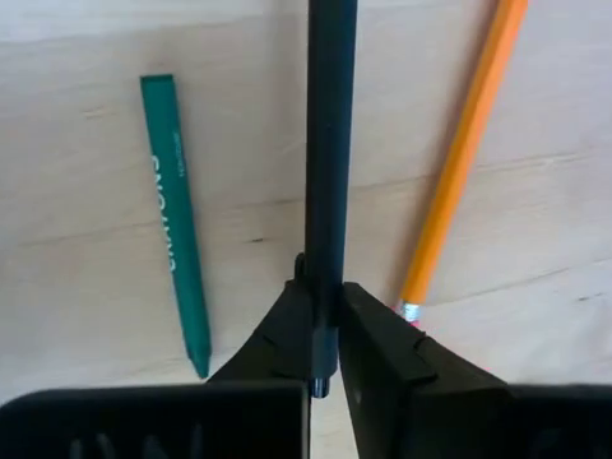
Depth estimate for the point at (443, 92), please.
About 11.7 centimeters from the camera.

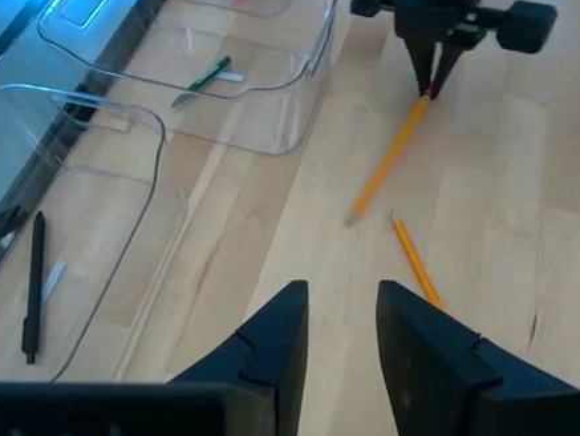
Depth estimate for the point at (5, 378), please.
About 35.8 centimeters from the camera.

